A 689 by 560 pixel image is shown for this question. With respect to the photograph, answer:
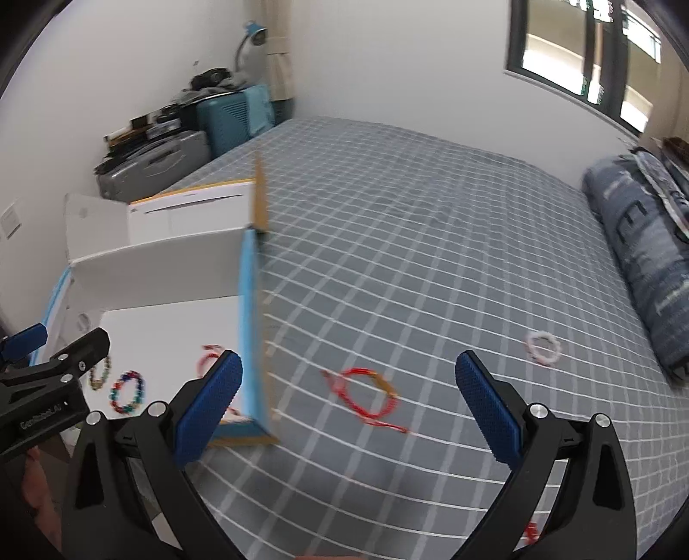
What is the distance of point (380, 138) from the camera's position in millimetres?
922

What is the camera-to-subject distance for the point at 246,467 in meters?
0.215

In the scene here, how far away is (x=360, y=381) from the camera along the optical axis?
29.6 centimetres

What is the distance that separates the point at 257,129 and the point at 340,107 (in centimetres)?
39.5

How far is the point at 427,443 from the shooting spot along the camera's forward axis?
242mm

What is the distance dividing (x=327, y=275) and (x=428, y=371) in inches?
8.61

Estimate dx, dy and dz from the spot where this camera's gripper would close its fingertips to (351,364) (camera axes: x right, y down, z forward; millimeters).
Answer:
(-2, 65, 183)

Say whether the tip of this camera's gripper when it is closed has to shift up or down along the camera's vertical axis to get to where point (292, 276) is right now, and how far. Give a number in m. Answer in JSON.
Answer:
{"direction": "up", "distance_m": 0.043}

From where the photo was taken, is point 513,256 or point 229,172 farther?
point 229,172

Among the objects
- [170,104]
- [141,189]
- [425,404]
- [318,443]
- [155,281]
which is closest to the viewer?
[318,443]

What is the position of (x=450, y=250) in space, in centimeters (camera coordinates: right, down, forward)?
(20.0, -6.1, 51.0)

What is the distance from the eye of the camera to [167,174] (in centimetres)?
72.1

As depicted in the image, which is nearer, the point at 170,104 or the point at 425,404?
the point at 425,404

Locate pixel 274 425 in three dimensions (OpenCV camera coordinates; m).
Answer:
(-0.086, 0.161, 0.255)

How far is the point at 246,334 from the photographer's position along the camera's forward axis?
8.15 inches

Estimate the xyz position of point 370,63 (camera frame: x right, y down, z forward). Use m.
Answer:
(0.082, -0.929, 0.851)

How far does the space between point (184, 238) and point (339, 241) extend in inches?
11.44

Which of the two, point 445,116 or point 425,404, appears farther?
point 445,116

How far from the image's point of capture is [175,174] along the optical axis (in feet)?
2.472

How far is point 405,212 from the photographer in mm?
610

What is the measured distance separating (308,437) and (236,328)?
176 mm

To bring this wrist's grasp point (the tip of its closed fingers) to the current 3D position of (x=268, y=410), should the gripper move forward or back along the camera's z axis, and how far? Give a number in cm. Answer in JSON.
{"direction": "forward", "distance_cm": 10.0}

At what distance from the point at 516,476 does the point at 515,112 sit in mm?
1171

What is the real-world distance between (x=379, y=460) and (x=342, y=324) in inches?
7.34

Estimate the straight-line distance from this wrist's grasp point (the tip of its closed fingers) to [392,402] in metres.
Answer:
0.185

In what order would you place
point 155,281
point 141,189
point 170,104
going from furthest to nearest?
point 170,104, point 141,189, point 155,281

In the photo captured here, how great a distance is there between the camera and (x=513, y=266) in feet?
1.614
